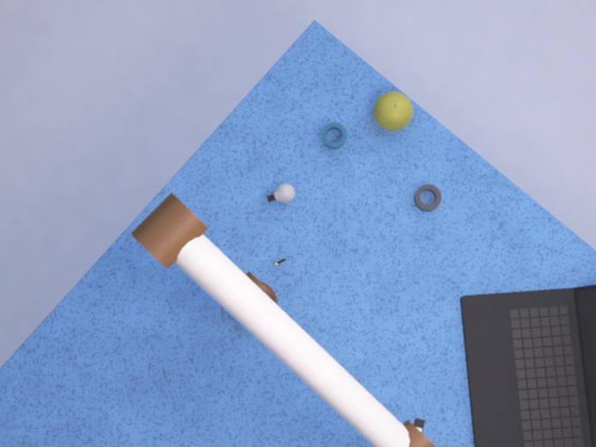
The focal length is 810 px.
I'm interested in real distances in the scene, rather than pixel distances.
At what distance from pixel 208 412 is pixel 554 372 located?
0.660 metres

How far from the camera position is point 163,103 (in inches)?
95.99

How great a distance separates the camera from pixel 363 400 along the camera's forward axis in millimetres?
1117

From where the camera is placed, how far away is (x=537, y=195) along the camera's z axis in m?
2.377

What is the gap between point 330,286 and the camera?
1572 mm

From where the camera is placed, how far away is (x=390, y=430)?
44.66 inches

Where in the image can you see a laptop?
(567,367)

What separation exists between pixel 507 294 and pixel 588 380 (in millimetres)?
216

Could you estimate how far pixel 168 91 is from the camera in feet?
8.015

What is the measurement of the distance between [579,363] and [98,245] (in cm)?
141.6

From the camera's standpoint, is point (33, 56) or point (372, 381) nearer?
point (372, 381)

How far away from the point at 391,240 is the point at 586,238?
40.14 inches

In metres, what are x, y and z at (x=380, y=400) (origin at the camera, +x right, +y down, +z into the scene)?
(0.157, 0.336, 1.538)

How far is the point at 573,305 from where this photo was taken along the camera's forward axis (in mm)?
1546

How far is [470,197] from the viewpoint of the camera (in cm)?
159.2

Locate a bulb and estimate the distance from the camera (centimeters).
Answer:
[282,193], 156.4 centimeters

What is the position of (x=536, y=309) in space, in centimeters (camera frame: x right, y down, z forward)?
(45.7, 16.6, 154.5)
